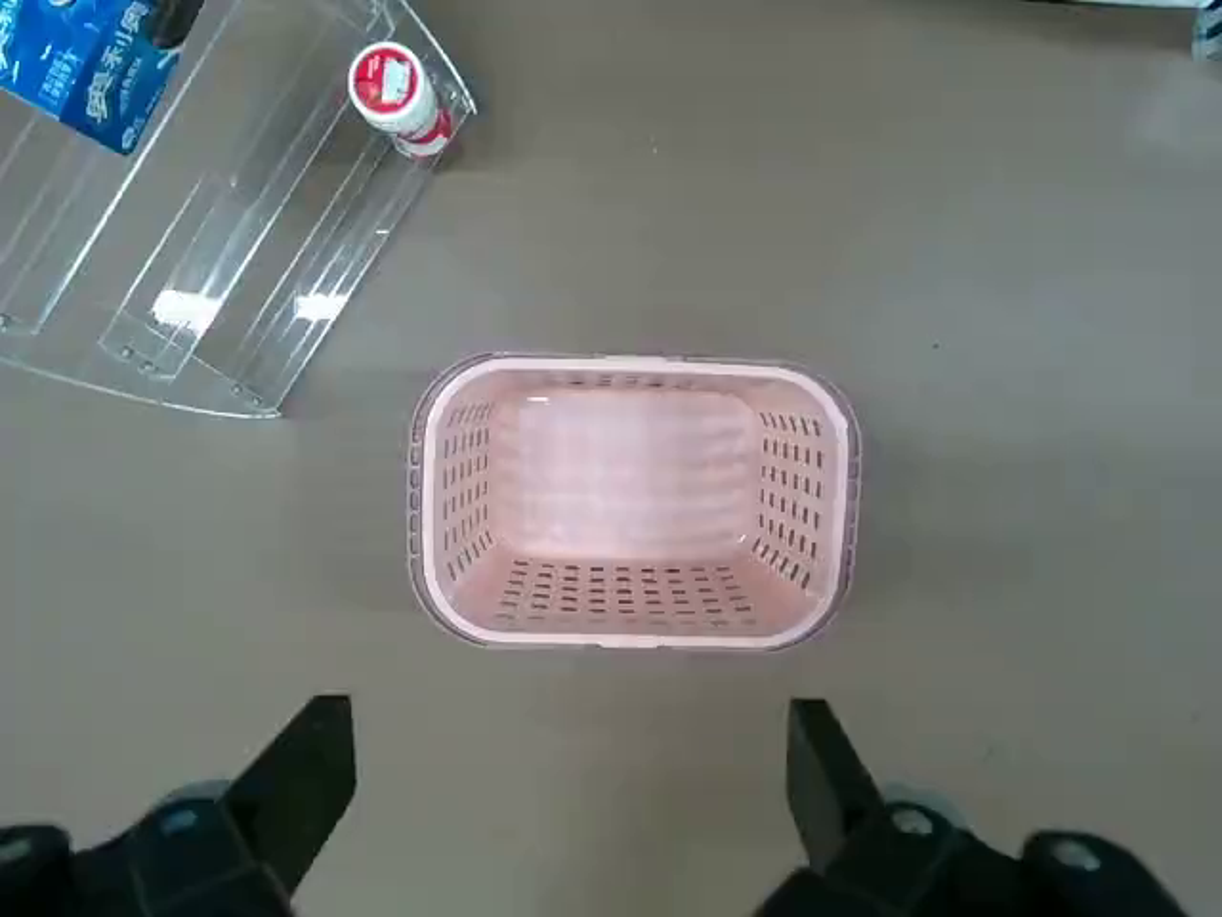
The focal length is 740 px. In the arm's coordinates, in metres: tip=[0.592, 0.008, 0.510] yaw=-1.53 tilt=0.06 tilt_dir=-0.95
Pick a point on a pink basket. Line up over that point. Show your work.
Pink basket: pixel (631, 362)
Where the gripper would land: (584, 473)
Gap right in the picture ≈ 0.032 m
Gap up in the picture ≈ 0.090 m
Picture right, in the arm's axes = (cos(yaw), sin(yaw)) = (cos(-1.53), sin(-1.53)) = (0.041, -0.999)
Picture up, in the arm's axes = (-sin(yaw), cos(yaw)) = (0.999, 0.041)
Move = gap right * picture right + gap up * picture up = 0.032 * (0.041, -0.999) + 0.090 * (0.999, 0.041) = (0.091, -0.028) m
New position = tip + move = (0.592, 0.008) + (0.091, -0.028) = (0.683, -0.020) m
Length of the move = sqrt(0.091^2 + (-0.028)^2) = 0.095 m
Lined up before moving (within 0.02 m)? 0.095 >= 0.02, so no
